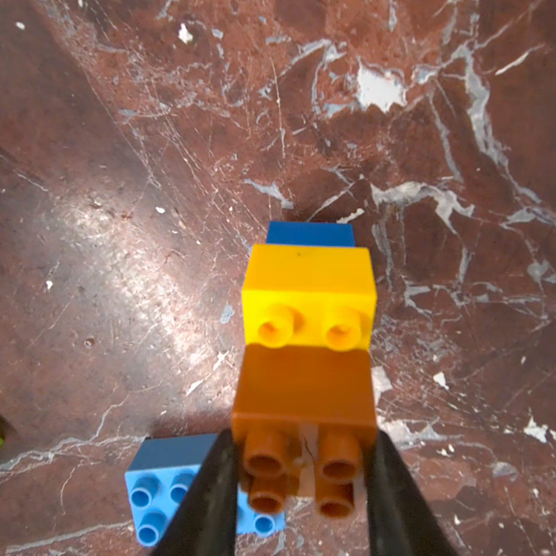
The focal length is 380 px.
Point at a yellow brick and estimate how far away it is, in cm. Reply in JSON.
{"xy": [309, 286], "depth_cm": 9.2}
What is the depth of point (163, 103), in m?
0.15
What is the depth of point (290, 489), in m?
0.09
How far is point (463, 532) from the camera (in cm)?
17.9
